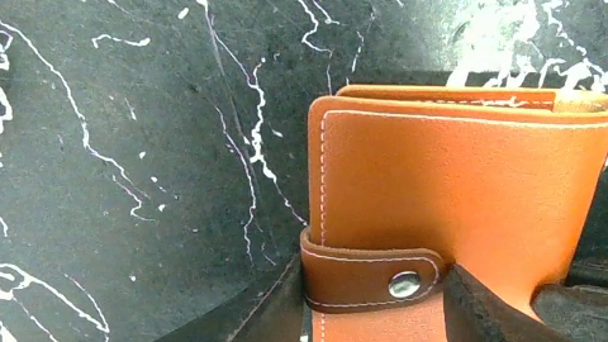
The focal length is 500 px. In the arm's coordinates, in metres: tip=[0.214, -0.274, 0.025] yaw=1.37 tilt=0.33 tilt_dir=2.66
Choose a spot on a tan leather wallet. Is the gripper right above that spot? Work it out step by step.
Tan leather wallet: pixel (431, 179)
Spot straight below the gripper: (372, 274)
Gap right in the picture ≈ 0.015 m
Gap up in the picture ≈ 0.037 m
Picture right, in the arm's axes = (cos(yaw), sin(yaw)) = (cos(1.37), sin(1.37)) = (0.199, 0.980)
Picture up, in the arm's axes = (-sin(yaw), cos(yaw)) = (-0.980, 0.199)
Move = gap right × picture right + gap up × picture up = 0.015 × (0.199, 0.980) + 0.037 × (-0.980, 0.199) = (-0.033, 0.022) m
New position = tip + move = (0.214, -0.274) + (-0.033, 0.022) = (0.181, -0.252) m
Distance to move = √((-0.033)² + 0.022²) = 0.040 m
Lined up (within 0.02 m)? 0.040 ≥ 0.02, so no
